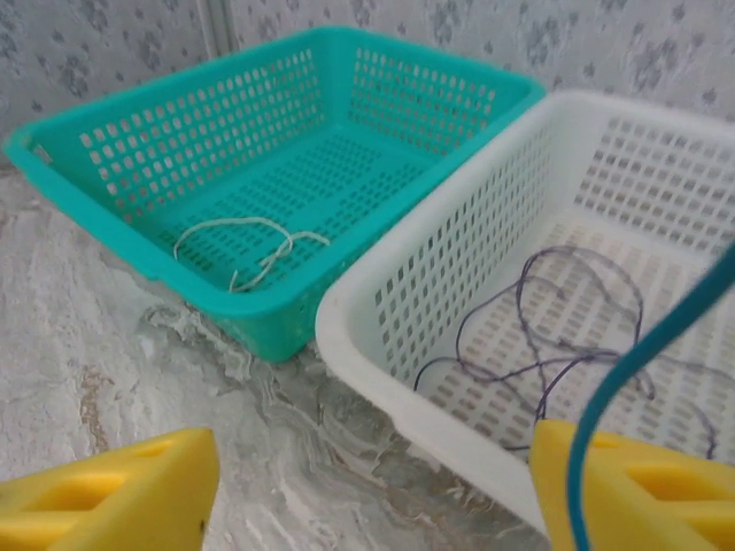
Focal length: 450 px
the point at column 508, row 416 camera range: 27 cm
distance camera to the point at column 601, row 284: 35 cm
depth of the point at column 271, row 271: 36 cm
farther one between the point at column 145, row 325 and the point at column 339, row 535: The point at column 145, row 325
